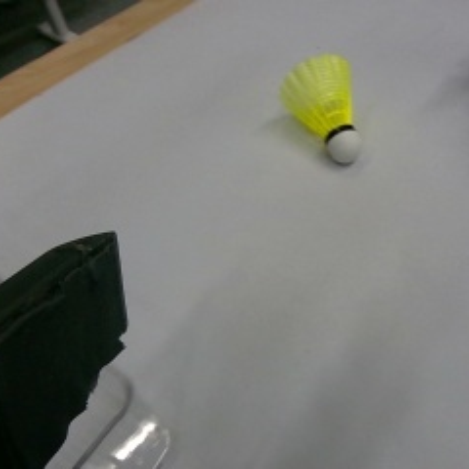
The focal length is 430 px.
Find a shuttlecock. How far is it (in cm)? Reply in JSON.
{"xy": [323, 92], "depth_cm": 33.2}
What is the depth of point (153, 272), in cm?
28.0
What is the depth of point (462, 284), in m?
0.28
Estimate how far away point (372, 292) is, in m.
0.27
